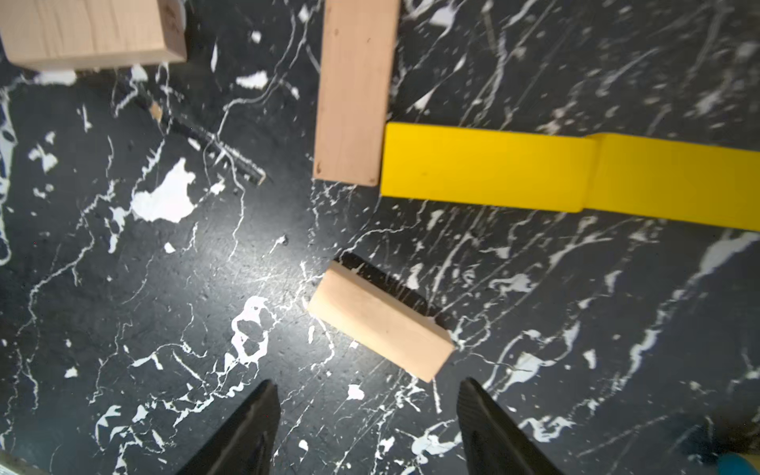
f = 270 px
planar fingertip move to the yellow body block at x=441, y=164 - right by 1.2 inches, up by 2.5 inches
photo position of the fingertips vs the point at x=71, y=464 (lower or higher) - higher
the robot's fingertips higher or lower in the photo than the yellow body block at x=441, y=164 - lower
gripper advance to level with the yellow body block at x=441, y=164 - 2.2 inches
